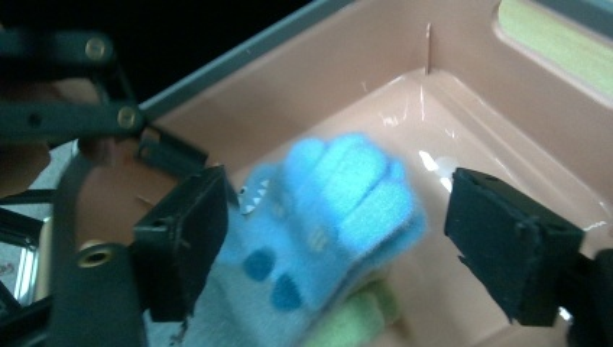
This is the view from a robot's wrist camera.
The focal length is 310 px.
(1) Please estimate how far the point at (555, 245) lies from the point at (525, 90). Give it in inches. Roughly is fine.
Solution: I'd say 6 in.
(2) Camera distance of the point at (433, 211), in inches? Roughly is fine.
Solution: Estimated at 7 in.
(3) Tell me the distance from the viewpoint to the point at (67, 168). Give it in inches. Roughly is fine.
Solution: I'd say 7 in.
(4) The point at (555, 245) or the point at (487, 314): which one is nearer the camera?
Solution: The point at (555, 245), by the look of it.
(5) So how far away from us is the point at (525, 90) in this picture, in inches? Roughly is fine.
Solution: 7 in.
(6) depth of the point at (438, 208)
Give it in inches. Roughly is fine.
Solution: Approximately 7 in.
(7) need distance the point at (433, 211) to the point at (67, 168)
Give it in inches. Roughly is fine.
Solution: Best guess: 8 in.
